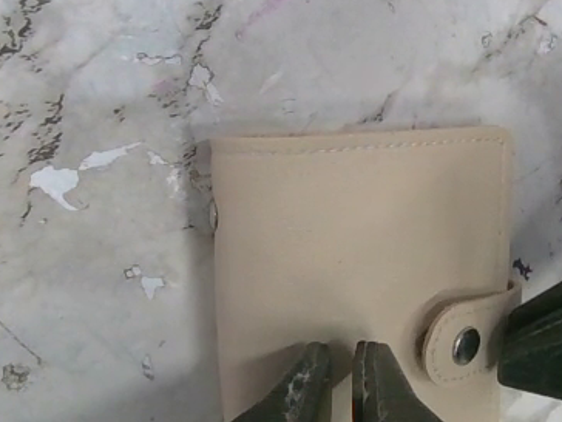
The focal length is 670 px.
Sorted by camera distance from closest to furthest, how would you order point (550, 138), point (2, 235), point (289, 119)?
point (2, 235) → point (289, 119) → point (550, 138)

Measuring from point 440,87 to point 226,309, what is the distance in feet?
0.260

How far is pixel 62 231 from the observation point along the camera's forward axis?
136 mm

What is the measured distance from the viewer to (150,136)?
140 millimetres

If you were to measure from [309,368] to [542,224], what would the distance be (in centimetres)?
10.8

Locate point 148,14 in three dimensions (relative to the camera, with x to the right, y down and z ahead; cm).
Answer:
(-2.5, -3.7, 13.7)

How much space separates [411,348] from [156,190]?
0.069 meters

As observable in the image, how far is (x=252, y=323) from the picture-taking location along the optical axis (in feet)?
0.465

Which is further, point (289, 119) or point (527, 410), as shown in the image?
point (527, 410)

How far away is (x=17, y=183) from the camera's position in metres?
0.131

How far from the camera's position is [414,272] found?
15.4 centimetres

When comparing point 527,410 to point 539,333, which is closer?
point 539,333

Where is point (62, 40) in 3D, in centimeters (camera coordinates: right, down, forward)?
(-3.9, -3.0, 13.1)

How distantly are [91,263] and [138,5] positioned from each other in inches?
1.99

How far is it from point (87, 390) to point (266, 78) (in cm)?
7.6

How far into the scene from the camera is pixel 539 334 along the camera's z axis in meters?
0.149

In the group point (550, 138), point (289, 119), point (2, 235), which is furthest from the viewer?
point (550, 138)

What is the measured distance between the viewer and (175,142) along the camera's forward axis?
14.3cm

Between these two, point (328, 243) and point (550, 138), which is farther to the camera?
point (550, 138)

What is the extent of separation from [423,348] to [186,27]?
0.286ft

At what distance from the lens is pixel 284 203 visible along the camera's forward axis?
140 millimetres

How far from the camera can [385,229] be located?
0.149 metres

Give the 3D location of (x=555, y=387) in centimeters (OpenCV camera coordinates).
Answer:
(6.6, 4.2, 15.1)
